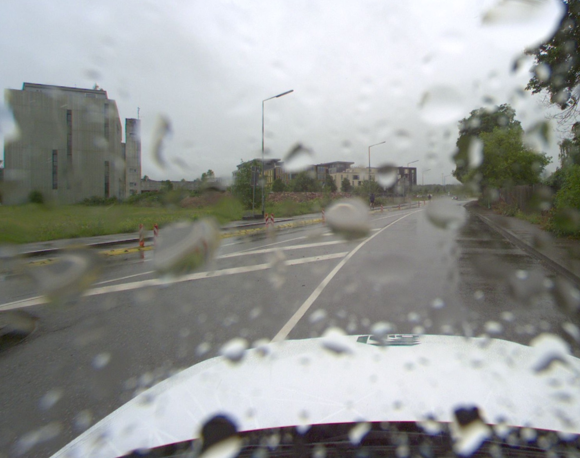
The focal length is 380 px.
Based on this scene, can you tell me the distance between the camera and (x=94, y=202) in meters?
90.5

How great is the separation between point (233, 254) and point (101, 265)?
16.2 feet

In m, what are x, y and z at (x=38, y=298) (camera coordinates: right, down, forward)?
(-3.43, 0.92, 6.63)

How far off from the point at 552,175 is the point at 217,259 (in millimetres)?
13692

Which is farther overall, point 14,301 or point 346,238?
point 346,238

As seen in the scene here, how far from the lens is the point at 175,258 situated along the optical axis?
13496 millimetres

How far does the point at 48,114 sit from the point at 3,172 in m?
13.7

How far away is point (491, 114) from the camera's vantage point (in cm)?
4065

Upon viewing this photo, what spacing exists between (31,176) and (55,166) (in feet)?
14.4

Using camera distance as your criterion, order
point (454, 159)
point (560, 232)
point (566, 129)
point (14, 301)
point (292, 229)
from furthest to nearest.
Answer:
point (454, 159), point (566, 129), point (292, 229), point (560, 232), point (14, 301)

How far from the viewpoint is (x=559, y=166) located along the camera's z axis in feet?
43.7

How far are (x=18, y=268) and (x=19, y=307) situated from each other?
18.7ft

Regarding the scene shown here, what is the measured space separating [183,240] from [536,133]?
34957mm

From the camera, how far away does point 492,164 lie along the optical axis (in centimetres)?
3736

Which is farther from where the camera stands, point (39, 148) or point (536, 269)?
point (39, 148)

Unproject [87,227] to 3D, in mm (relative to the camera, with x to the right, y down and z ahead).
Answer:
(-7797, -181, 17973)

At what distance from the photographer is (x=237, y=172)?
40701 mm

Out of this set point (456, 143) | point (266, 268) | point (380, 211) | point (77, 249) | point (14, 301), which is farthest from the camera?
point (456, 143)

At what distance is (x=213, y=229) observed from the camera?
2020 cm

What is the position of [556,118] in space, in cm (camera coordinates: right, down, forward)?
(1628, -665, 1972)

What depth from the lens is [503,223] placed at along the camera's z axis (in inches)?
652

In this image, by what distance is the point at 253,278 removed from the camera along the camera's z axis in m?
7.55

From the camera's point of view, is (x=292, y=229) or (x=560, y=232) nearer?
(x=560, y=232)
